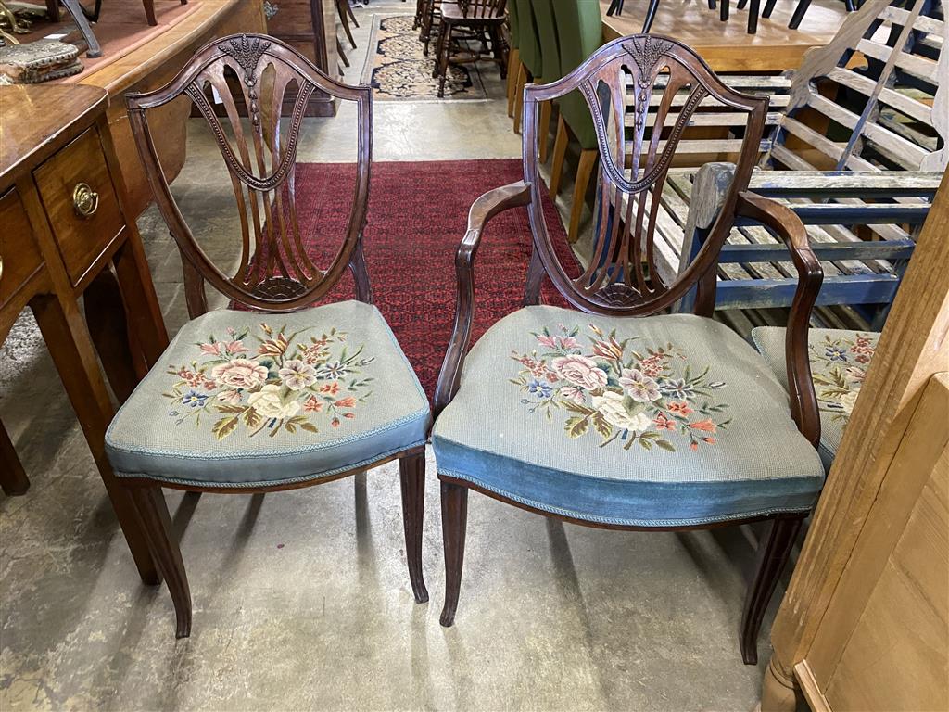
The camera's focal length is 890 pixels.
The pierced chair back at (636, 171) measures 0.50 m across.
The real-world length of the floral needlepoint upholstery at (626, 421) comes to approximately 0.54 m.
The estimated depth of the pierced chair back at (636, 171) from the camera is 1.56 m.
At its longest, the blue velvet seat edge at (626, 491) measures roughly 0.53 m.
